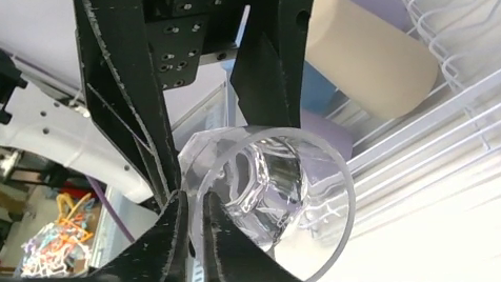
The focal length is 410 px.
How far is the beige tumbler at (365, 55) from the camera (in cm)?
36.5
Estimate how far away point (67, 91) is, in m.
0.839
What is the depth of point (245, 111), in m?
0.221
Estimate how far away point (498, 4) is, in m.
0.389
